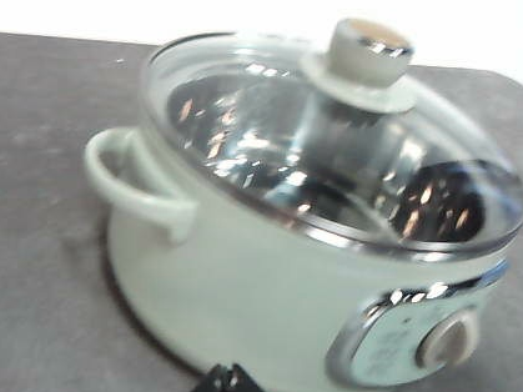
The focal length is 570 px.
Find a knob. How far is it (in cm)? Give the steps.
Location: (451, 342)
Edges: (415, 359), (478, 327)
Apparent size = √((478 - 415)² + (359 - 327)²) = 71 px
True size ≈ 3.6 cm
Distance = focal length × true size / apparent size = 570 × 3.6 / 71 = 28.9 cm
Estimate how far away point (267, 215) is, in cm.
26.3
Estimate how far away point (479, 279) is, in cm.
29.3
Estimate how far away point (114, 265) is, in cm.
36.2
